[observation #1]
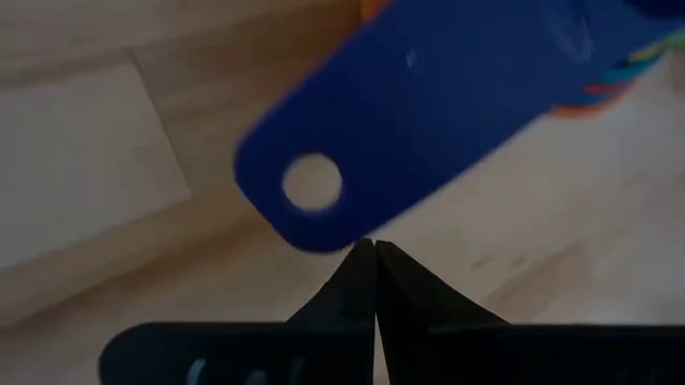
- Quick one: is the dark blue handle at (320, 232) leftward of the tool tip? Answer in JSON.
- {"answer": true}
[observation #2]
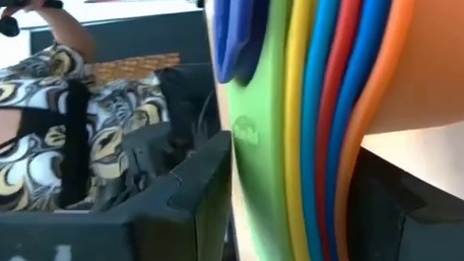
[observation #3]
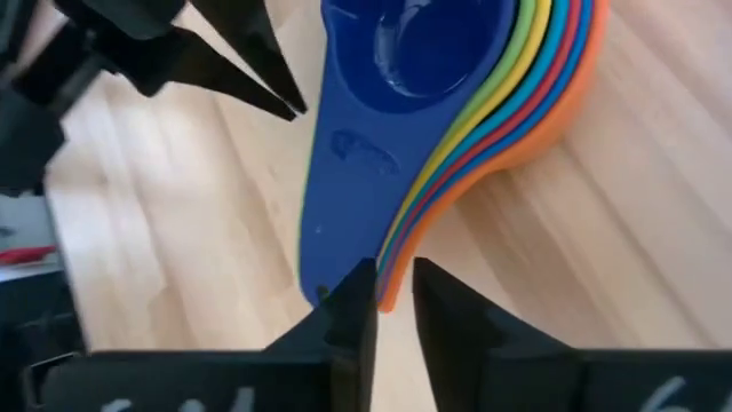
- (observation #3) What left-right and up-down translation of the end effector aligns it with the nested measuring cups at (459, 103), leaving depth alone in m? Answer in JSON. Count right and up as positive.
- {"right_m": 0.014, "up_m": 0.047}
